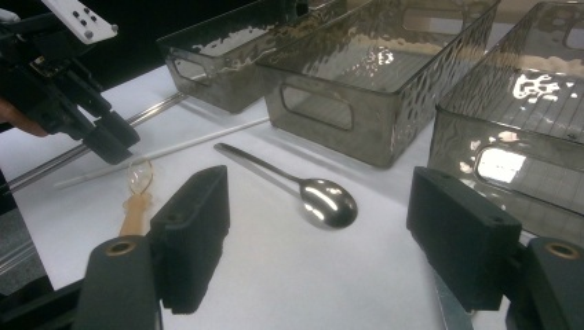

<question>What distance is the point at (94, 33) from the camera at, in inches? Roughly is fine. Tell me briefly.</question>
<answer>10 inches, roughly.</answer>
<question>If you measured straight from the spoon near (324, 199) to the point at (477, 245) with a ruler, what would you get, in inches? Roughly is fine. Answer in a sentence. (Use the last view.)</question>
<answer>My estimate is 7 inches.</answer>
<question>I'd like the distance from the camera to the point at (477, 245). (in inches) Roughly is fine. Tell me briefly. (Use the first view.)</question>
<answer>About 3 inches.</answer>
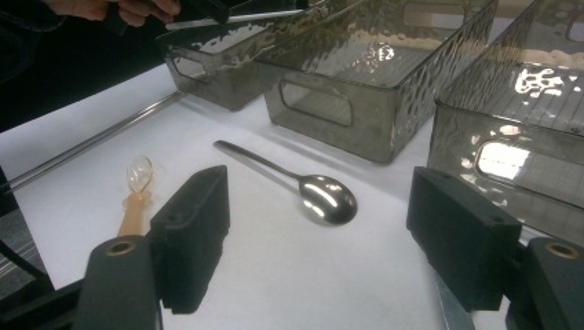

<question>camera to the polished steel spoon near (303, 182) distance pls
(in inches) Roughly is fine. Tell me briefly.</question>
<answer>Depth: 10 inches.</answer>
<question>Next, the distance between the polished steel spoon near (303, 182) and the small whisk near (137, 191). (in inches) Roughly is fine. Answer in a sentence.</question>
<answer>My estimate is 6 inches.</answer>
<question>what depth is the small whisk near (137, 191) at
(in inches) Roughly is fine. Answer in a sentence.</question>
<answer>The camera is 11 inches from the small whisk near (137, 191).</answer>
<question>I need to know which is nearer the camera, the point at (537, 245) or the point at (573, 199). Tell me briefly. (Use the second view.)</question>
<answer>The point at (537, 245), it seems.</answer>
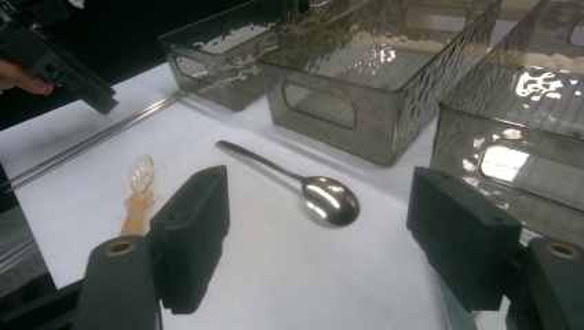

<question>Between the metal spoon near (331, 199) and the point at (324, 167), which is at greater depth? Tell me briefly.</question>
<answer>The point at (324, 167), I'd say.</answer>
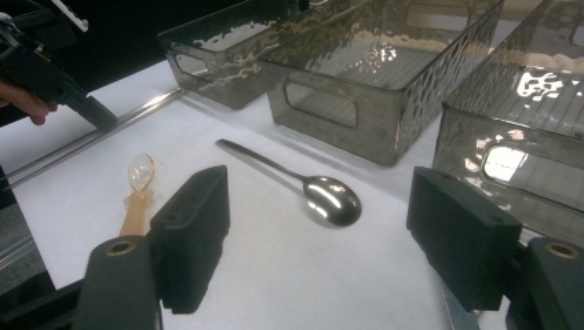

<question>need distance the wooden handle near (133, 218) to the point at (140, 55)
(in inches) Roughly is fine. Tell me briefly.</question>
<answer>~17 inches</answer>
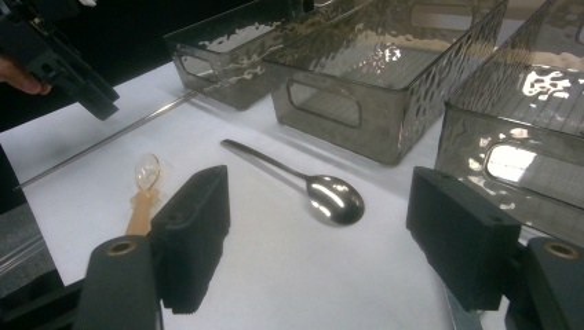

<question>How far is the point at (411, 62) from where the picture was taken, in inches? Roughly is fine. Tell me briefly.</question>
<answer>Maybe 16 inches.</answer>
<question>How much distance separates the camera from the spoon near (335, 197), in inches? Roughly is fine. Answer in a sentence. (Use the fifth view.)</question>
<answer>I'd estimate 9 inches.</answer>
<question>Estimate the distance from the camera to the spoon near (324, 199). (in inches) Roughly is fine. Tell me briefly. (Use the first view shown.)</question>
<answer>Somewhere near 9 inches.</answer>
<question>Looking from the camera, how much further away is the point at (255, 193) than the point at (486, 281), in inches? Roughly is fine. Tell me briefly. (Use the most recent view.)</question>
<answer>Around 8 inches, I think.</answer>
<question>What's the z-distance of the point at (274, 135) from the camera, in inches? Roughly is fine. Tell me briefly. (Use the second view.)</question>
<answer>Maybe 13 inches.</answer>
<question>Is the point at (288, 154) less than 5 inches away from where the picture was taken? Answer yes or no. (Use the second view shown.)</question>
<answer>no</answer>
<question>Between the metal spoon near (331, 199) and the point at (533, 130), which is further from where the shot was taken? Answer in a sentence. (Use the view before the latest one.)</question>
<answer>I think the metal spoon near (331, 199).</answer>
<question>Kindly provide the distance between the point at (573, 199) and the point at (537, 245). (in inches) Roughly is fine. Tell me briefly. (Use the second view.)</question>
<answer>About 8 inches.</answer>
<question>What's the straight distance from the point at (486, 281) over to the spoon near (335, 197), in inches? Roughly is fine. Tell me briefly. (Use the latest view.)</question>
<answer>Straight line: 7 inches.</answer>
